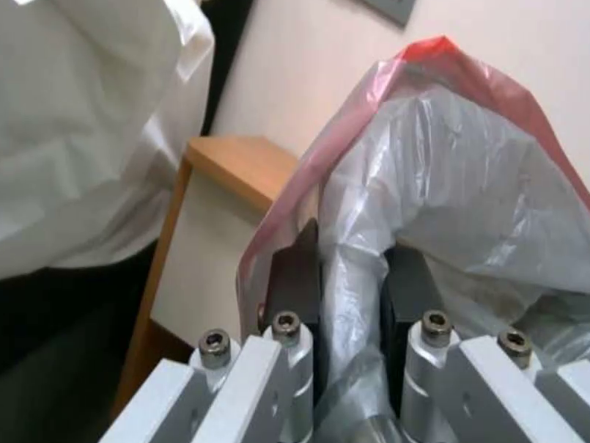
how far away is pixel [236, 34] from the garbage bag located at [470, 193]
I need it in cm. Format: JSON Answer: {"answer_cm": 62}
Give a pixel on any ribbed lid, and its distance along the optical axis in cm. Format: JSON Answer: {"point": null, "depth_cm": null}
